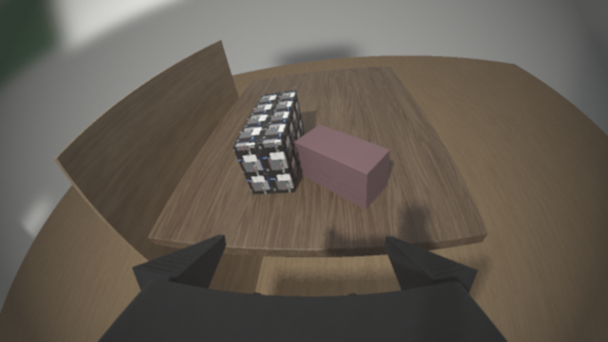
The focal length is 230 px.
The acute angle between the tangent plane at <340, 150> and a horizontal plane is 0°.
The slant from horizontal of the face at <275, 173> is 90°.
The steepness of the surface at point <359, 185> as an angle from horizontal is 90°.
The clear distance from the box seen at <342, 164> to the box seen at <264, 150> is 0.9 cm.
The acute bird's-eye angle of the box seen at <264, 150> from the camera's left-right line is 85°.
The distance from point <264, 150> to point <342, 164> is 13.1 cm.
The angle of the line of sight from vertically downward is 50°.
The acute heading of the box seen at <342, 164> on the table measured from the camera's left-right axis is 45°.
